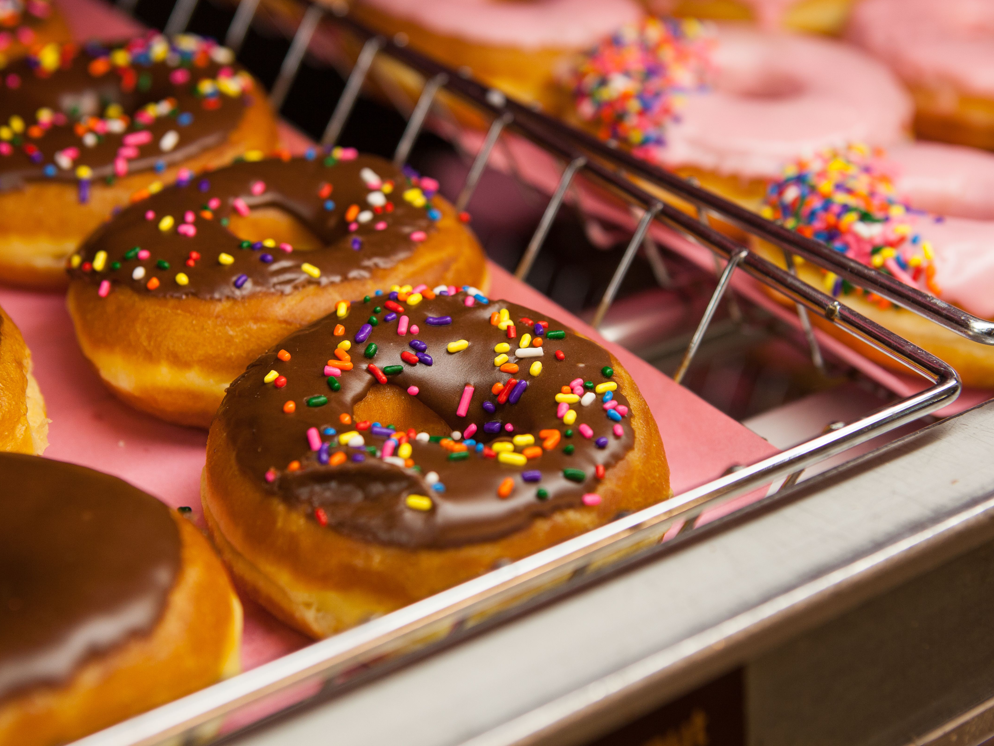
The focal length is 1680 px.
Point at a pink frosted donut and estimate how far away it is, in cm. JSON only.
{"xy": [737, 101], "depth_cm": 47.3}
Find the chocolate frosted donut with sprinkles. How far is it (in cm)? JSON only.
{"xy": [417, 450], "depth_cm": 31.8}
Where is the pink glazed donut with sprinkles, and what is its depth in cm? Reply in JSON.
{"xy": [957, 242], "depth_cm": 40.2}
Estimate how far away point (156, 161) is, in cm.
42.3
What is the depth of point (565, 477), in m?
0.314
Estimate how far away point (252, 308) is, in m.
0.368
